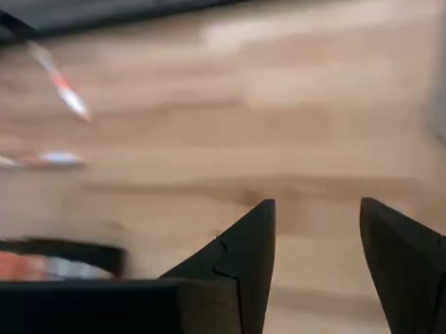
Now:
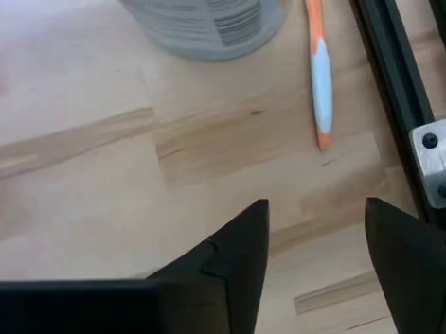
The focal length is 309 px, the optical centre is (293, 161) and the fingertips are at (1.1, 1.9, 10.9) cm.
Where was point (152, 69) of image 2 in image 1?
[429, 155]
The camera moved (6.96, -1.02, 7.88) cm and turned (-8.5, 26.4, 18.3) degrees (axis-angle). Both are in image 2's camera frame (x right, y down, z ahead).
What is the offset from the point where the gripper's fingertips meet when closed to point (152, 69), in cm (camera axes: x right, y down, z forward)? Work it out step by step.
Match in image 1: (429, 155)
Lens distortion: small
Corrected for the turn = (429, 155) rotated by (8.5, -26.4, -18.3) degrees = (267, 93)
Shift in x = 267 − 152 = 115 px
Pixels from centre = 267 − 293 = -26 px
Depth = (focal length × move right − pixels from centre × move ahead) ÷ shift = (309 × 6.96 − (-26) × 7.88) ÷ 115 = (2150.64 − (-204.88)) ÷ 115 = 2355.52 ÷ 115 = 20.5 cm
Right of the camera = (x − centre x) × depth ÷ focal length = (152 − 293) × 20.5 ÷ 309 = -9.4 cm
Down from the camera = (y − centre y) × depth ÷ focal length = (69 − 161) × 20.5 ÷ 309 = -6.1 cm
From the fingertips = (right, down, depth) − fingertips = (-9.4, -6.1, 20.5) − (1.1, 1.9, 10.9) = (-10.5, -8.0, 9.6) cm
Between the fingers? no
